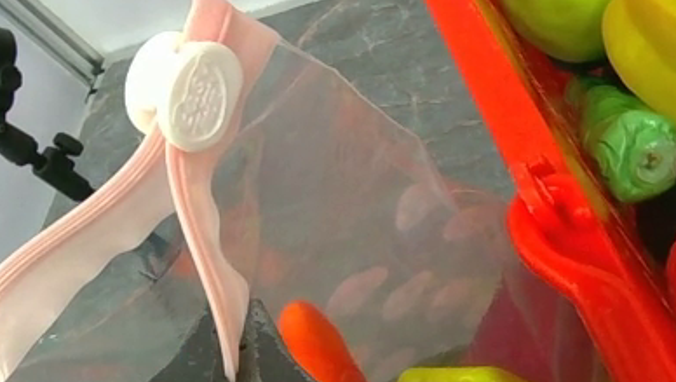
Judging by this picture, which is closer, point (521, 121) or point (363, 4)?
point (521, 121)

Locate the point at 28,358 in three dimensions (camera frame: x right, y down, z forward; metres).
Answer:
(-0.065, 0.035, 0.149)

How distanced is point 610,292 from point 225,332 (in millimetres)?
95

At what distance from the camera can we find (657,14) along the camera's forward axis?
0.971 feet

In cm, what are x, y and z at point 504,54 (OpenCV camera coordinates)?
(4.8, -4.0, 23.4)

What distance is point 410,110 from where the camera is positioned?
0.57m

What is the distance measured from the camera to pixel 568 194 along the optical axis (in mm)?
189

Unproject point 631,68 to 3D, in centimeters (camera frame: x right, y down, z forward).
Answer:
(11.2, -4.7, 30.9)

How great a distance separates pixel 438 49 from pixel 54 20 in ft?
1.60

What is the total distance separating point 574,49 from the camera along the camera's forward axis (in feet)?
1.19

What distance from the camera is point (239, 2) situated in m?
0.77

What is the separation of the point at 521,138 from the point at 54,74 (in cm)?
77.0

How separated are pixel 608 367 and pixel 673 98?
0.17m

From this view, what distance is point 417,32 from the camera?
612 millimetres

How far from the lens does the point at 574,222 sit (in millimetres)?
187

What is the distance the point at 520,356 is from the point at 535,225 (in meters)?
0.08

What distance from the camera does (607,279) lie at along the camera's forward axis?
0.17m

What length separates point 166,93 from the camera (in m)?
0.10

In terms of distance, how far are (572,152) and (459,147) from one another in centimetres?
29.9
